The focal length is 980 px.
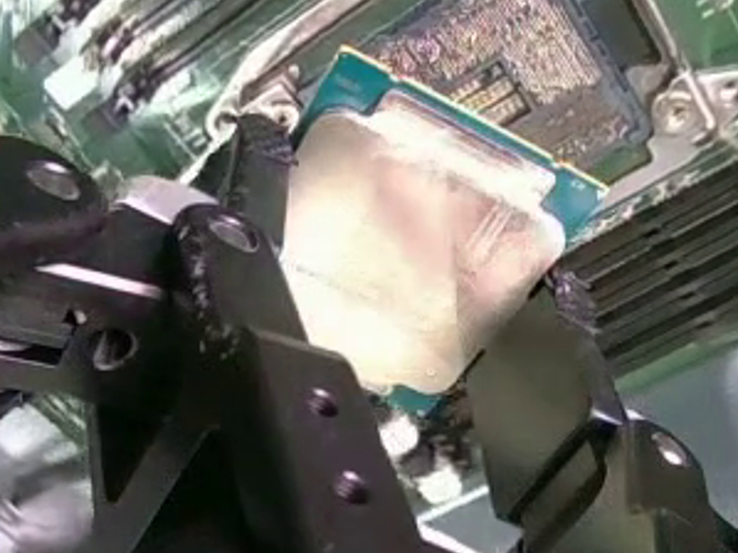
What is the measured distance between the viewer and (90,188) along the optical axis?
0.10 m

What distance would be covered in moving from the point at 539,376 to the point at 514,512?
0.02 metres

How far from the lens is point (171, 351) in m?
0.10

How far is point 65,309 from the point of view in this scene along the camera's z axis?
0.10 metres

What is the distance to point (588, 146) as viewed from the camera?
0.704 ft

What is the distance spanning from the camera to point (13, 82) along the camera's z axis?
0.21m

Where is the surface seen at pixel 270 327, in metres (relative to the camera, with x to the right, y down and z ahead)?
(-0.010, 0.005, 0.098)

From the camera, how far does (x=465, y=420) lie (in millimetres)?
255

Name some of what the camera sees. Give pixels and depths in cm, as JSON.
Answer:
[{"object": "cpu", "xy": [413, 250], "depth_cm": 14.3}]

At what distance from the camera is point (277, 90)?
0.21m

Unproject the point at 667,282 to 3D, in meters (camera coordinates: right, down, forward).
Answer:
(0.071, 0.002, 0.236)

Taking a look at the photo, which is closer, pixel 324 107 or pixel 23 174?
pixel 23 174

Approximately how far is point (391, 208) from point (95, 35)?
0.303 feet

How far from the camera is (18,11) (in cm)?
20.4

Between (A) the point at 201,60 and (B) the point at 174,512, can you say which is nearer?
(B) the point at 174,512

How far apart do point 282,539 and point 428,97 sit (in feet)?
0.26

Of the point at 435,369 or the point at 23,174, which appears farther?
the point at 435,369

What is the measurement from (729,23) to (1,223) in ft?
0.54
